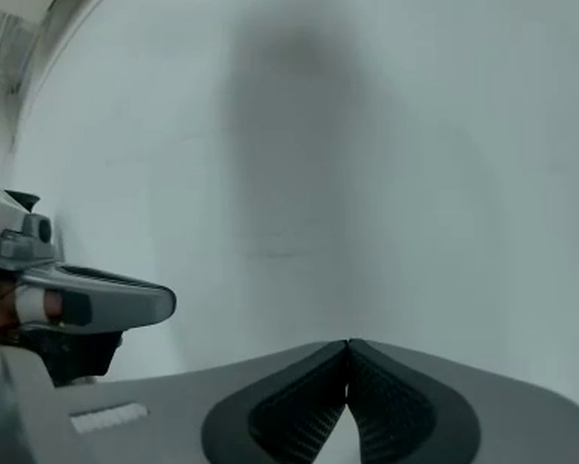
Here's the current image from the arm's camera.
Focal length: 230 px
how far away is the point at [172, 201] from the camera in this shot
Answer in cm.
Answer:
The camera is 40.2 centimetres from the point at [172, 201].
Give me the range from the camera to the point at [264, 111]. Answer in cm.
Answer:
That's 31.3 centimetres.
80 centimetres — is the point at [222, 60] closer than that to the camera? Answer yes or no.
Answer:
Yes.
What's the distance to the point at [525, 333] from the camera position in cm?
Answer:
17.6 centimetres.
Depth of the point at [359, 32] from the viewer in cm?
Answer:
I'd estimate 24.4 centimetres.
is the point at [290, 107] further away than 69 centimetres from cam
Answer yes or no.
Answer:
No.
